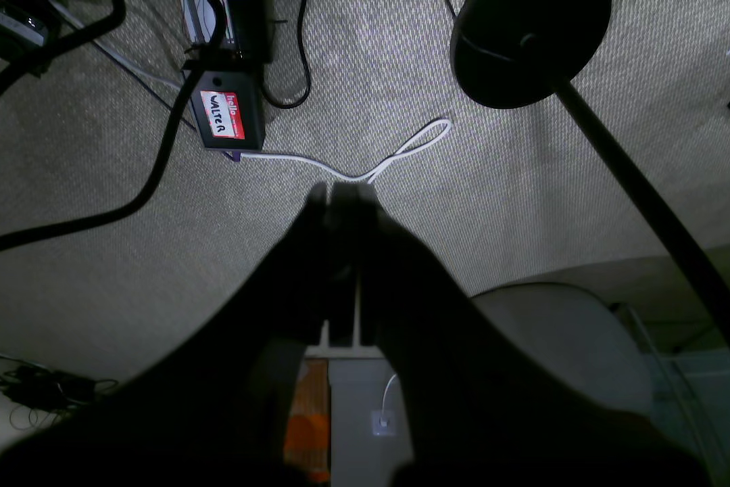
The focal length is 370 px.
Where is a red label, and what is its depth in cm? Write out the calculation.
Location: (226, 115)
Opposite edges: (218, 91), (227, 137)
Size in the image = √((227 - 218)² + (137 - 91)²) = 47 px
Real size ≈ 7.0 cm
Depth = focal length × real size / size in the image = 370 × 7.0 / 47 = 55.1 cm
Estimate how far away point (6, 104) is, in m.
0.593
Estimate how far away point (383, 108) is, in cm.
63.0
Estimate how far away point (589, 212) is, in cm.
85.9
